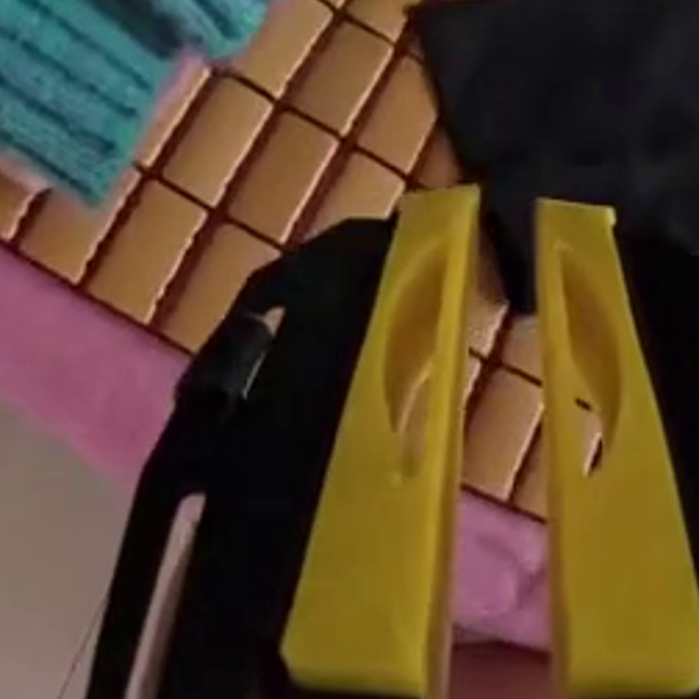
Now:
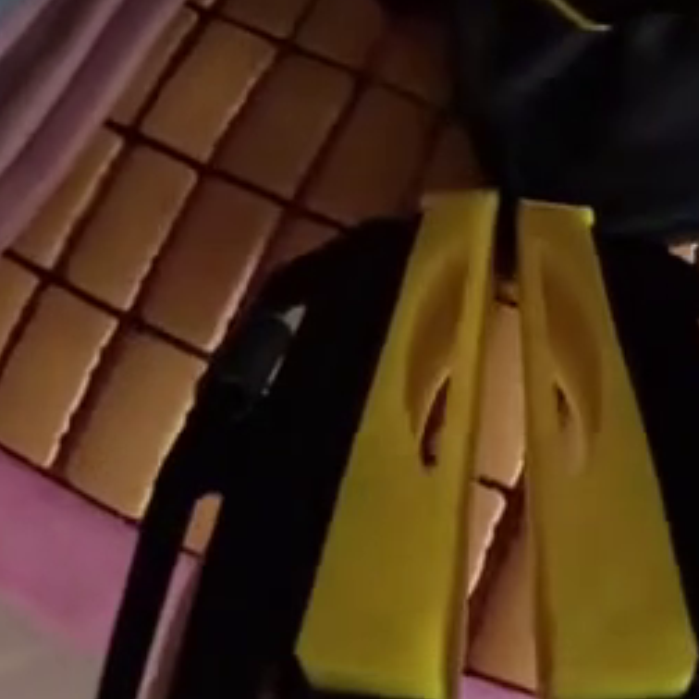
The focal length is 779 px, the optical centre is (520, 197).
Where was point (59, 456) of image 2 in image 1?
[156, 315]
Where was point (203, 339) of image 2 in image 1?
[272, 241]
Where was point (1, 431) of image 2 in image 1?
[106, 294]
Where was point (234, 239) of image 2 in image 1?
[301, 161]
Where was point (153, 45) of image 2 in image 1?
out of view
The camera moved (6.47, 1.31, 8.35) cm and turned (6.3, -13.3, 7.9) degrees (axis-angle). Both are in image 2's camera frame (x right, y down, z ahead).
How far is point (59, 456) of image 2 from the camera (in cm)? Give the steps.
Same point in image 1: (156, 315)
Lens distortion: too large to triangulate
Estimated depth: about 17.6 cm
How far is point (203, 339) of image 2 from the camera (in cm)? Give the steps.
Same point in image 1: (272, 241)
Lens distortion: too large to triangulate
Estimated depth: about 19.2 cm
